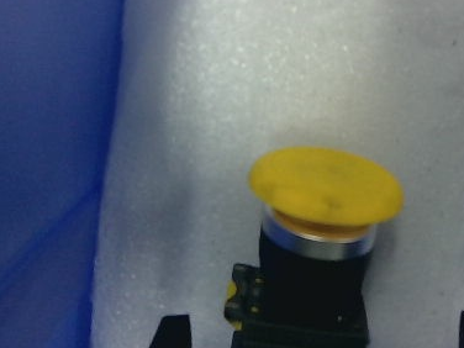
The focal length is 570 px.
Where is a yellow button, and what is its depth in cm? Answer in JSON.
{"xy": [315, 184], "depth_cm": 14.8}
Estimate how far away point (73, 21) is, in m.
0.129
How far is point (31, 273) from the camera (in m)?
0.132
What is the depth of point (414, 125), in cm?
16.0
